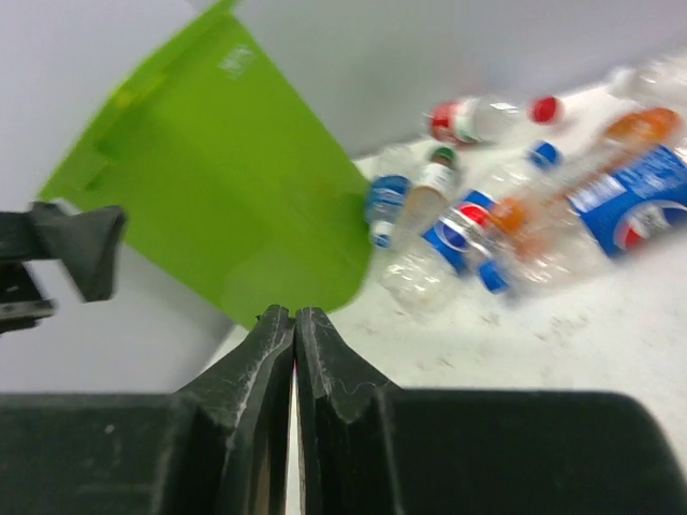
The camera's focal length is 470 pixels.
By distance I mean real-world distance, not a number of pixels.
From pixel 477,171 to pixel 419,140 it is 22.5 cm.
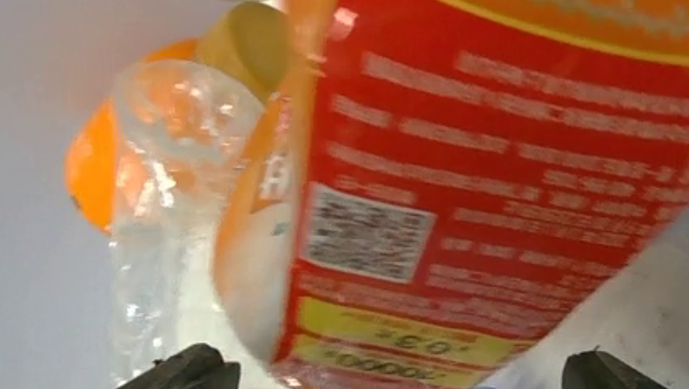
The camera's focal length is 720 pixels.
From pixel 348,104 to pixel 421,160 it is 0.9 cm.
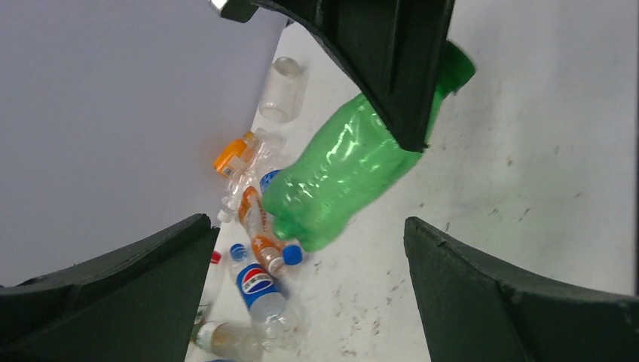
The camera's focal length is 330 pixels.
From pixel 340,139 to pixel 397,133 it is 3.9 cm.
